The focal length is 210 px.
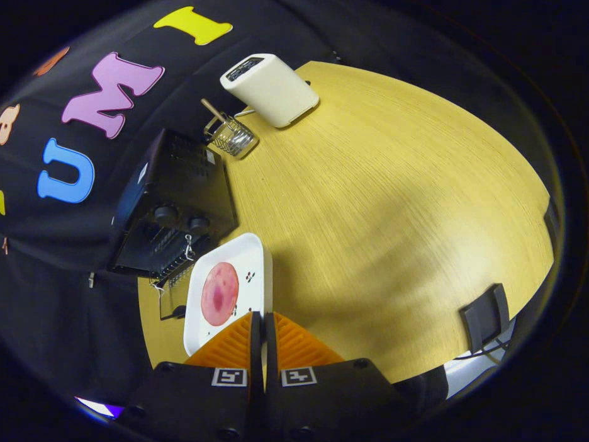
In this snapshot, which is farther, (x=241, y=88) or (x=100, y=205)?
(x=100, y=205)

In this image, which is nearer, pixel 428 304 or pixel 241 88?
pixel 428 304

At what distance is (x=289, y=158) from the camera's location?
378mm

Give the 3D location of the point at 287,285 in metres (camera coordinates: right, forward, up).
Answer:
(-0.008, 0.281, -0.105)

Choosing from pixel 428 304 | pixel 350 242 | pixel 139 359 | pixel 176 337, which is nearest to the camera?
pixel 428 304

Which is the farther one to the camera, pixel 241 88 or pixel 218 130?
pixel 218 130

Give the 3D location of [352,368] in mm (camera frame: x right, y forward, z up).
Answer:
(29, 65, -72)

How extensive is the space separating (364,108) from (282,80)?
0.158m

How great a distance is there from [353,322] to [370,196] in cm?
18.2

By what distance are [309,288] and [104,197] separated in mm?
942

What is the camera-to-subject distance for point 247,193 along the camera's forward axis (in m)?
0.411

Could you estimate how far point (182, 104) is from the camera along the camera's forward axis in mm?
537

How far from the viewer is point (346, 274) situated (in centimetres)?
24.1

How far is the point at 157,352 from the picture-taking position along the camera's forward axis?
16.40 inches

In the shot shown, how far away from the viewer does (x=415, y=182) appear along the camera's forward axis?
23.0cm

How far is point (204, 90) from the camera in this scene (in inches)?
21.02

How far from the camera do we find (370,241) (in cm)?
24.0

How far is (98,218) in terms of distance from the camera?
640 mm

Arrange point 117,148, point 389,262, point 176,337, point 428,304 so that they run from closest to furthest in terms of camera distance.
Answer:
point 428,304, point 389,262, point 176,337, point 117,148

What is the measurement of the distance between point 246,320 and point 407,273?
6.99 inches

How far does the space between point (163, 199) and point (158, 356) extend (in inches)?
23.89

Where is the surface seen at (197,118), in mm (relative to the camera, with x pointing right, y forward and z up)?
(-338, 607, 443)

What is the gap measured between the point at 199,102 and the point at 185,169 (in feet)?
1.547
